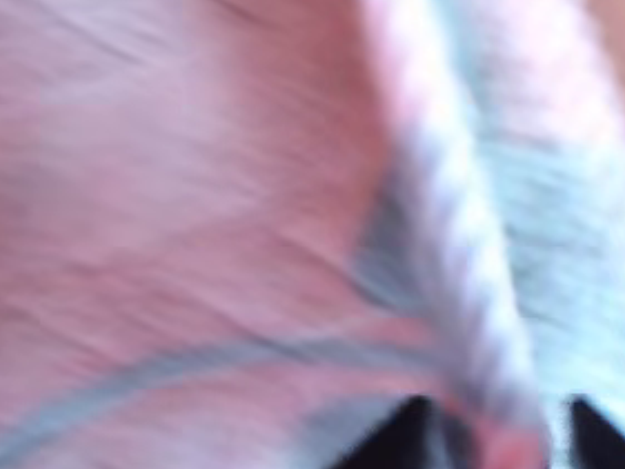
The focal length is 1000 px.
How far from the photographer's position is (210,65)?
14.7 centimetres

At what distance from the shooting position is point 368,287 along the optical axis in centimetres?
14.6

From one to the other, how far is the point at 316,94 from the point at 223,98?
0.013 meters

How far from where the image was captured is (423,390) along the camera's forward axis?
0.144 metres

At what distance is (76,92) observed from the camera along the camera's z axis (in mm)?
150

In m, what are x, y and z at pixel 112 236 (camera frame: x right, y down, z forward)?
(-0.028, 0.000, 0.153)

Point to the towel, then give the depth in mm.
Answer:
[45,123], 151 mm

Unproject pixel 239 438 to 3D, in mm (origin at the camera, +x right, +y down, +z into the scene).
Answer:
(-10, 30, 152)

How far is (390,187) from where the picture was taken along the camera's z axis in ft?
0.473

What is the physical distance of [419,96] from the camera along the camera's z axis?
142mm

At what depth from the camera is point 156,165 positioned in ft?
0.494

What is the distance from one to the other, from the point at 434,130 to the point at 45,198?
2.22 inches

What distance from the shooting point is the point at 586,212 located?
0.475 feet

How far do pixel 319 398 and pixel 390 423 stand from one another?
0.029 m
